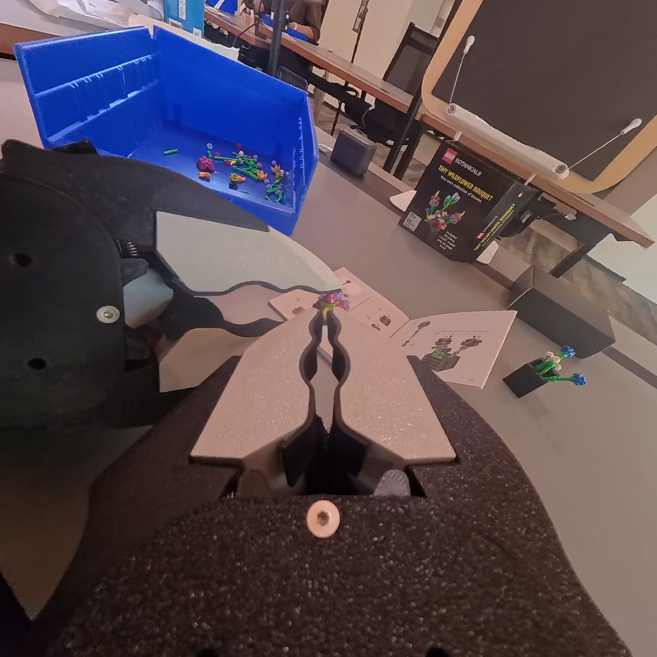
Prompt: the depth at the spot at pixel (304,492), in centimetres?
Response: 16.5cm

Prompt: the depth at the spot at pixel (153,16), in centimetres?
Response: 70.8cm

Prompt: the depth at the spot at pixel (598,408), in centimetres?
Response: 32.8cm

